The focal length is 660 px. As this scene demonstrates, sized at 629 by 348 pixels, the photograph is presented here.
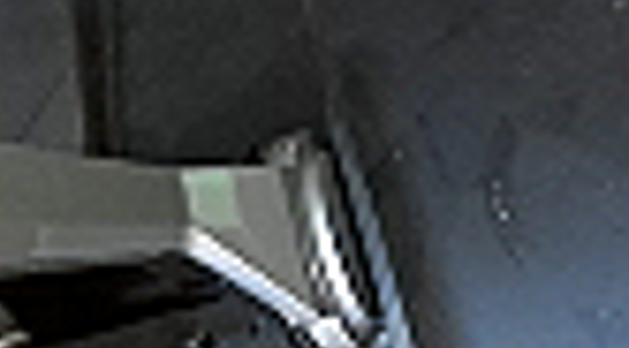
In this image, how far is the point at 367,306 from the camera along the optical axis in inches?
14.26

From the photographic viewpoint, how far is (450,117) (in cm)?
41.3

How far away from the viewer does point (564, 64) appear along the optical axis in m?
0.398

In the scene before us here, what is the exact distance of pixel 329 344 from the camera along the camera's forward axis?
1.141 ft

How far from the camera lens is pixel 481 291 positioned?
1.281ft

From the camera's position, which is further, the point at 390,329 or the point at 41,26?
the point at 41,26

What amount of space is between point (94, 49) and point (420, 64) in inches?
10.76

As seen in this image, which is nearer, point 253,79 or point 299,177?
point 299,177

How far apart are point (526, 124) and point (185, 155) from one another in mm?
241

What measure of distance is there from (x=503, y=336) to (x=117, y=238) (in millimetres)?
250

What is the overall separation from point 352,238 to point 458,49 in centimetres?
14.1

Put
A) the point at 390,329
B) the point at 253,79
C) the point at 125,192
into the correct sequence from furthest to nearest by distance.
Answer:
the point at 253,79
the point at 390,329
the point at 125,192

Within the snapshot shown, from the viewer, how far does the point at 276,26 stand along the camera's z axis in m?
0.498

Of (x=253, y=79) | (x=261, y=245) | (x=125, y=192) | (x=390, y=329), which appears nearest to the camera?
(x=125, y=192)

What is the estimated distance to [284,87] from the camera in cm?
48.2

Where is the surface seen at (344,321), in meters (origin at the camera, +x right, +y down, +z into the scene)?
(0.015, 0.076, 0.345)

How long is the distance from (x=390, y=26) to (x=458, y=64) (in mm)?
52

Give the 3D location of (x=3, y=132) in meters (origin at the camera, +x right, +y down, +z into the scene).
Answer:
(-0.253, -0.034, 0.520)

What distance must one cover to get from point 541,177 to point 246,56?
0.231 m

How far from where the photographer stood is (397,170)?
16.43 inches

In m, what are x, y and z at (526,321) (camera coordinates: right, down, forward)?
(0.117, 0.082, 0.381)

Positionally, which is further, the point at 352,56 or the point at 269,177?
the point at 352,56

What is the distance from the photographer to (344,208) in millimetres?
380
